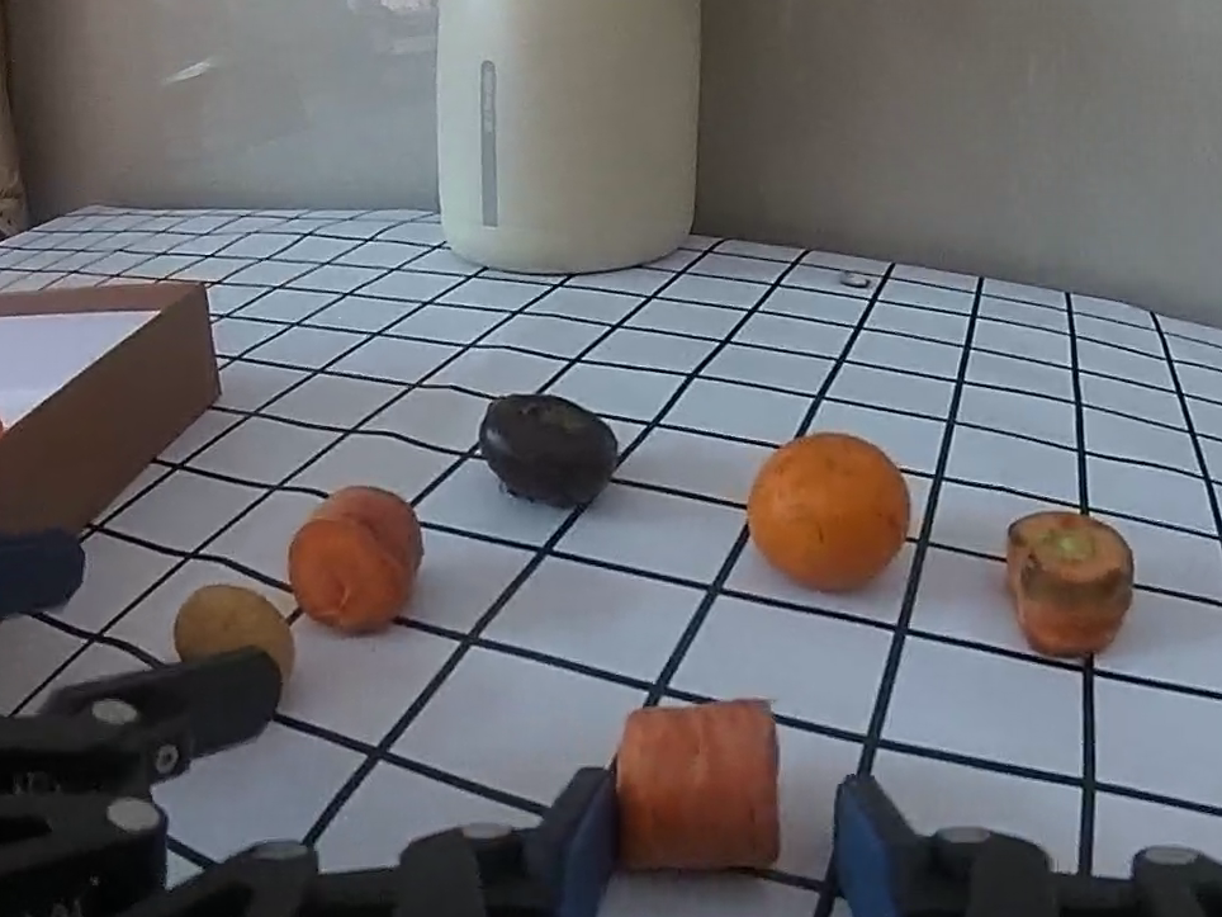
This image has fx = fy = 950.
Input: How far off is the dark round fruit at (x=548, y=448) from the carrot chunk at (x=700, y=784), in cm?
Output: ~13.9 cm.
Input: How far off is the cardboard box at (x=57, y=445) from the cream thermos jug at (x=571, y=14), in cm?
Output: ~28.2 cm.
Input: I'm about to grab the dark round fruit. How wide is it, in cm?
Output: ~3.9 cm.
